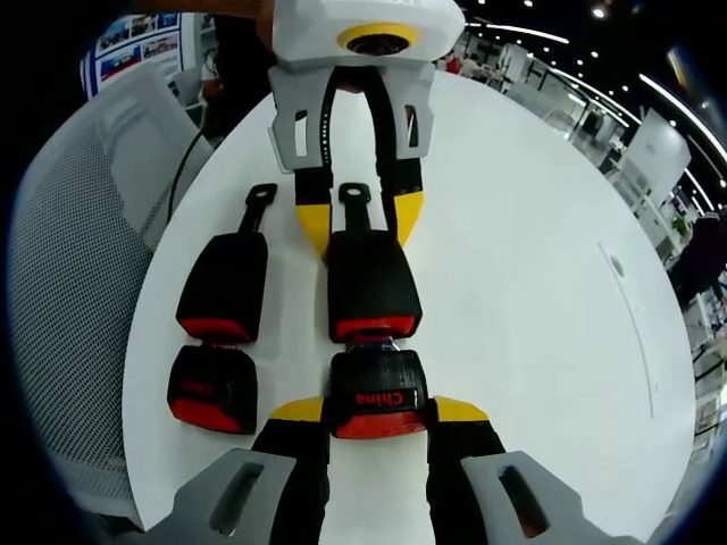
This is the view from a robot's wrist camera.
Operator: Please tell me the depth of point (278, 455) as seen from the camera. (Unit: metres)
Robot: 0.055 m.
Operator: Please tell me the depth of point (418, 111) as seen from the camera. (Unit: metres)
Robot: 0.124 m.
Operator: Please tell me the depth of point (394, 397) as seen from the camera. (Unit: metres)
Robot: 0.105 m.
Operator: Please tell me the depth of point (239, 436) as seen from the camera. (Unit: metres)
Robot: 0.108 m.
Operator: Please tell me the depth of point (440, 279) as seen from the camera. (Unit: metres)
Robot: 0.184 m.
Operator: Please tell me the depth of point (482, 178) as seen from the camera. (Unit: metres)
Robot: 0.281 m.
